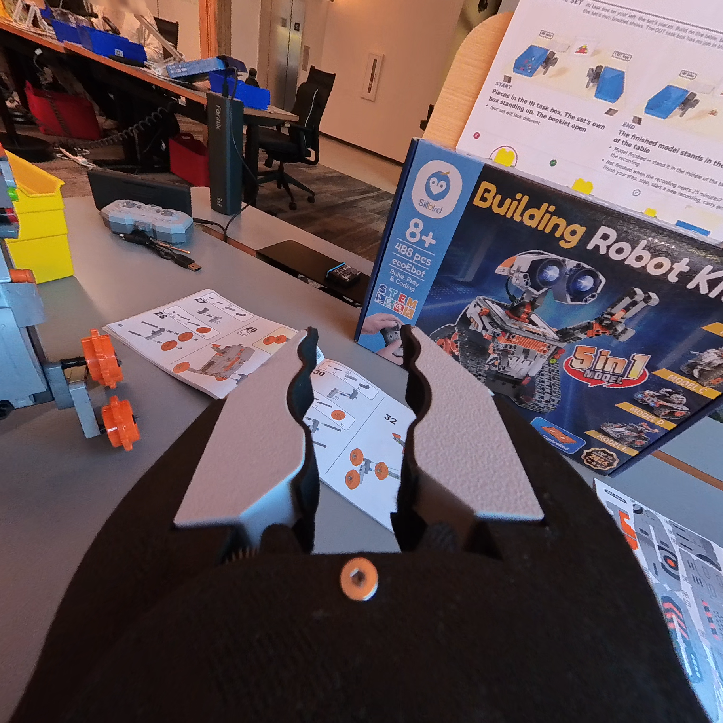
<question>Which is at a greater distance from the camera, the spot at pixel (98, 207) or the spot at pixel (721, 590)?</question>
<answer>spot at pixel (98, 207)</answer>
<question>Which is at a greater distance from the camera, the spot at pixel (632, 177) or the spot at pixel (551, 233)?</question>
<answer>spot at pixel (632, 177)</answer>
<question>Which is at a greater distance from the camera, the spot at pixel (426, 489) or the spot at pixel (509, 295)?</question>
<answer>spot at pixel (509, 295)</answer>
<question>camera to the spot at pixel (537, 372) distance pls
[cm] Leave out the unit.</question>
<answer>31.4</answer>
